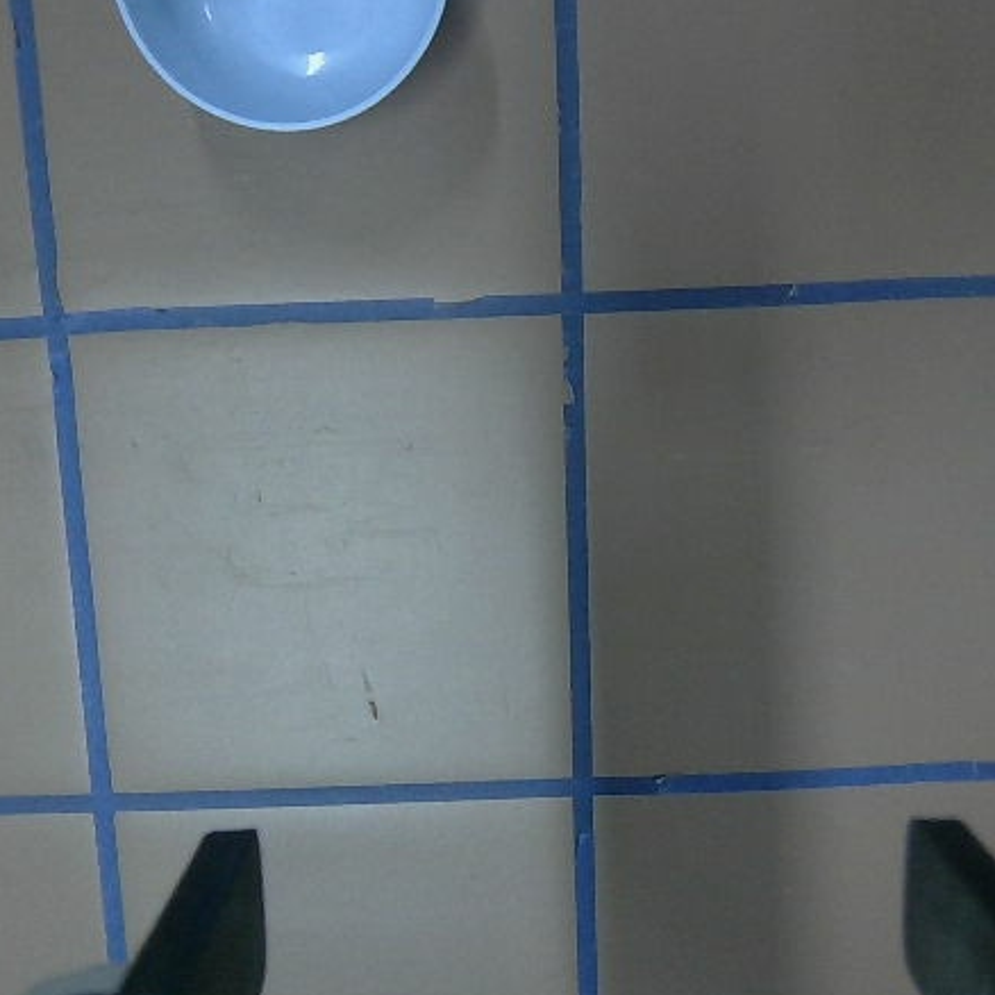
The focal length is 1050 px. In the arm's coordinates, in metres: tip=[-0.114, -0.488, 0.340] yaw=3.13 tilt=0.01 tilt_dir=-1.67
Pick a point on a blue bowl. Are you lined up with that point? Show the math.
Blue bowl: at (285, 23)
Going straight down, the gripper lands at: (525, 514)
Gap right in the image ≈ -0.102 m
Gap up in the image ≈ 0.223 m
Image right, in the arm's axes = (cos(yaw), sin(yaw)) = (cos(3.13), sin(3.13)) = (-1.000, 0.012)
Image up, in the arm's axes = (-sin(yaw), cos(yaw)) = (-0.012, -1.000)
Move = gap right × image right + gap up × image up = -0.102 × (-1.000, 0.012) + 0.223 × (-0.012, -1.000) = (0.099, -0.224) m
Target = tip + move = (-0.114, -0.488) + (0.099, -0.224) = (-0.015, -0.712) m
Length of the move = √(0.099² + (-0.224)²) = 0.245 m
Lined up (within 0.02 m)? 0.245 ≥ 0.02, so no
